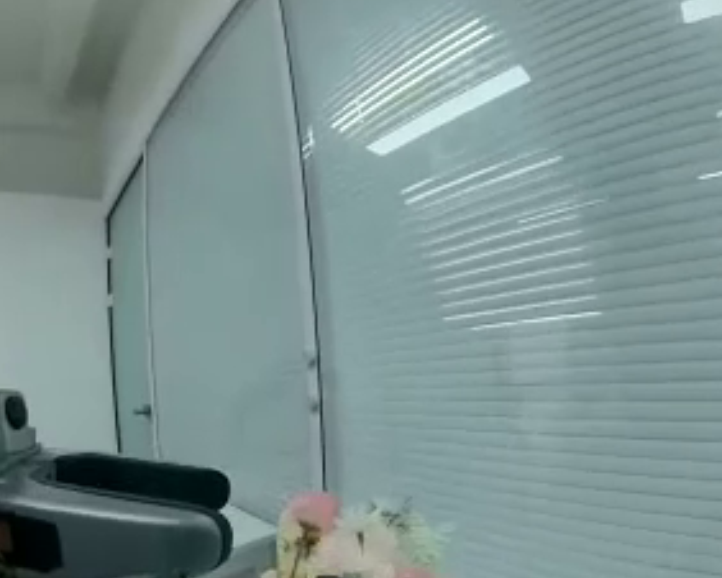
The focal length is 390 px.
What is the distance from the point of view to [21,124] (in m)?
2.44

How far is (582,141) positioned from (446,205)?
0.25m

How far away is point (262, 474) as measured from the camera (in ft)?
3.35

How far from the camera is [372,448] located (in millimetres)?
788

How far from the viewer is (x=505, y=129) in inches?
26.95

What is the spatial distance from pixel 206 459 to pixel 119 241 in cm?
185.6

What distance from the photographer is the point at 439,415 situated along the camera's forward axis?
703 millimetres

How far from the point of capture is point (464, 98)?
74.3 centimetres

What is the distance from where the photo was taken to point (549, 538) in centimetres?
52.8

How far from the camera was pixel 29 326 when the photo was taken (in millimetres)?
2169

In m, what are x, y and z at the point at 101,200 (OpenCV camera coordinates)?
(-2.008, -0.821, 2.723)

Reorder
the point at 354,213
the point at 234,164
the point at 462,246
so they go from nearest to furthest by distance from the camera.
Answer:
the point at 462,246
the point at 354,213
the point at 234,164

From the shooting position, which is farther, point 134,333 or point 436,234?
point 134,333

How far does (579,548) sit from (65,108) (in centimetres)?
408.0

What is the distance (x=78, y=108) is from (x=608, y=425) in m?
3.96

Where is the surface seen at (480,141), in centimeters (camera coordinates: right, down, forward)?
(21.4, -26.4, 71.8)

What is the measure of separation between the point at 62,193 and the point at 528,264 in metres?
3.28

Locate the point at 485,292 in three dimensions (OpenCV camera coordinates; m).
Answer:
(0.211, 0.002, 0.682)

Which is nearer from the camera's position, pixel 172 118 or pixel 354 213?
pixel 354 213

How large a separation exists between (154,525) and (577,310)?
2.033 feet

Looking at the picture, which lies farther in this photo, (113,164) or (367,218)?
(113,164)

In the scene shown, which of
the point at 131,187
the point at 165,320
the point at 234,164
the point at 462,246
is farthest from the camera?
the point at 131,187

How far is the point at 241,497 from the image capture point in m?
1.08
